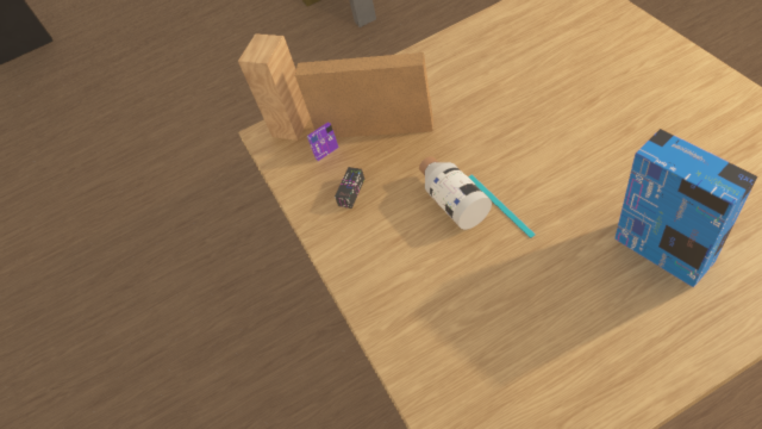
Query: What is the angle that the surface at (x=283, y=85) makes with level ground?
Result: 90 degrees.
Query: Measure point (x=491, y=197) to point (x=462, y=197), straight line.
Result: 7.9 centimeters.
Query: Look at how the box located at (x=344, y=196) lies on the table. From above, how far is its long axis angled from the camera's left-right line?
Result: 71 degrees.
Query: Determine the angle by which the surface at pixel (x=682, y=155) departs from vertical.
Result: 90 degrees.
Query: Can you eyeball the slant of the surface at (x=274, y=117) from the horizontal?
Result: 90 degrees.
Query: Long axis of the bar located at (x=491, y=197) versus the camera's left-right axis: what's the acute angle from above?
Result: 57 degrees.
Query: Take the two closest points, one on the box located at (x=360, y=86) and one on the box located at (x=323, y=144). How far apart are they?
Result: 1.7 centimeters.
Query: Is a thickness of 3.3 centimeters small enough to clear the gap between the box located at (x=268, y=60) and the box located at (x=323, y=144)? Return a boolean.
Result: True
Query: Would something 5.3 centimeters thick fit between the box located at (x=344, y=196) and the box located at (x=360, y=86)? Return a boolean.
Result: True
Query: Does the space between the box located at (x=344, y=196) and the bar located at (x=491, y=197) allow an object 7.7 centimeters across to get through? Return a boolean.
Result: True
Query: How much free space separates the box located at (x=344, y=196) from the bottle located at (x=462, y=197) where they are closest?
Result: 9.4 centimeters.
